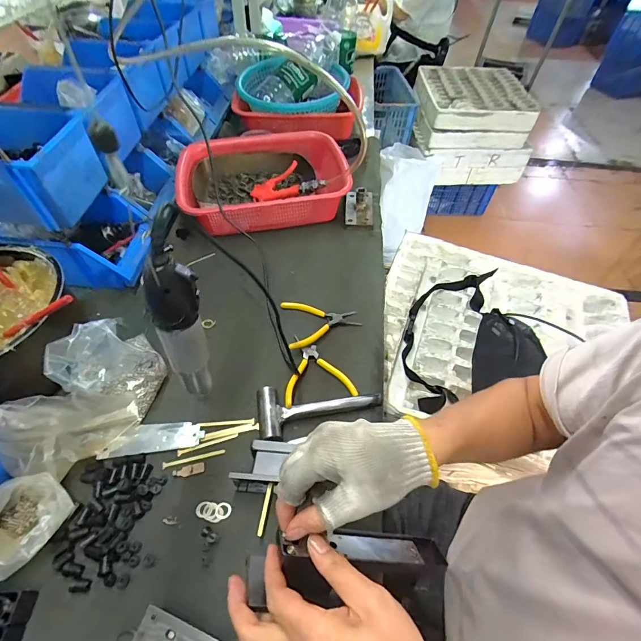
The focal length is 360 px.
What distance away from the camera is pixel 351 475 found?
29.9 centimetres

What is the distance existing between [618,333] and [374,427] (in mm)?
236

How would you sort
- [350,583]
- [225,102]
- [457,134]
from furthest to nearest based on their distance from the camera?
1. [457,134]
2. [225,102]
3. [350,583]

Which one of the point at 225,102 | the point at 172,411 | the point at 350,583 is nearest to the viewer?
the point at 350,583

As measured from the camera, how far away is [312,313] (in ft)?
2.11

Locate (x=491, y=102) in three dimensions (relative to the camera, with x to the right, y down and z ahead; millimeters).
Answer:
(844, -1076, 1780)

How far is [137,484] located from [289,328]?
313 millimetres

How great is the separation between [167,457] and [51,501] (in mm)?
131

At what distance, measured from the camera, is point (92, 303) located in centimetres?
70.0

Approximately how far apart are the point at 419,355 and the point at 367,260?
0.23 meters

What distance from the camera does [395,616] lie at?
26.4 centimetres

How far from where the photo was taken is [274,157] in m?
0.88

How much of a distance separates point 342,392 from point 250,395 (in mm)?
141

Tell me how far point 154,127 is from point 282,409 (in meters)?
0.72

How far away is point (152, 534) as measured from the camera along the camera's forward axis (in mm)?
436

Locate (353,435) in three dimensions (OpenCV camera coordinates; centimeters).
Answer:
(2.8, 10.0, 31.5)

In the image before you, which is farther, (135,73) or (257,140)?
(257,140)

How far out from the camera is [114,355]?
0.52 m

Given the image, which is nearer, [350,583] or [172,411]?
[350,583]

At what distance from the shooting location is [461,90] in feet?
5.82

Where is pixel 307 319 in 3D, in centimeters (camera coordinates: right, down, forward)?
(-2.4, -0.3, 63.6)

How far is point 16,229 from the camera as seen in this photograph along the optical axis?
62.3 cm
